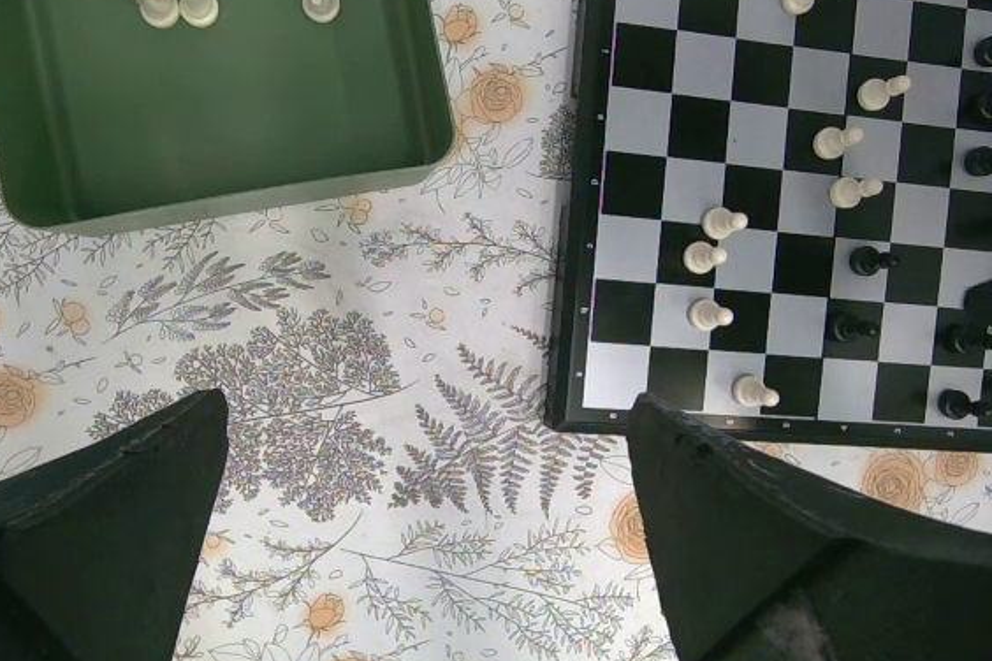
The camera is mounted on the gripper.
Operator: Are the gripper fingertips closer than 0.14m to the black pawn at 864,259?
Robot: no
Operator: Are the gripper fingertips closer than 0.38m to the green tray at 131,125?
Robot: yes
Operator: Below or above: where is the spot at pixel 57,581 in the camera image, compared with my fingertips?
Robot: below
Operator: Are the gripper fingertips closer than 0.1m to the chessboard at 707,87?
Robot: no
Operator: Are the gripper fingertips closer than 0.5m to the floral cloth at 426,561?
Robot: yes
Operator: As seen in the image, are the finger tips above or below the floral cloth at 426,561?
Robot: above
